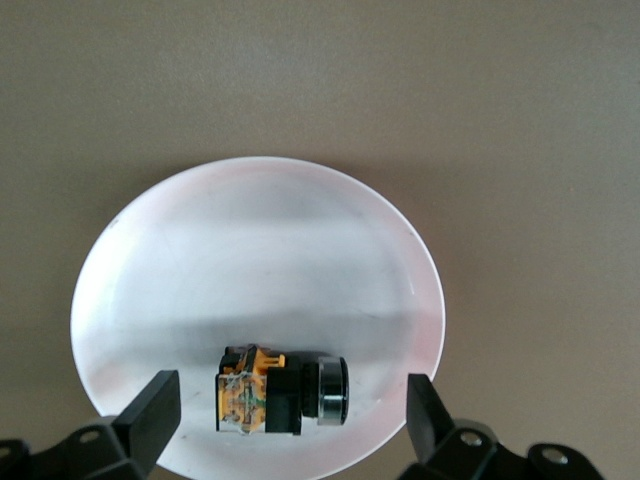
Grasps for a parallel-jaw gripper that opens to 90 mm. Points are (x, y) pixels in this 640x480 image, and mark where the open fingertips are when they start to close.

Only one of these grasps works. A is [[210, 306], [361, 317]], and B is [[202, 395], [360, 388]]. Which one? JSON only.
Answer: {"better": "B", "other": "misses"}

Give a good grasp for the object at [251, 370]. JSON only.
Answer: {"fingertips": [[262, 437], [290, 317]]}

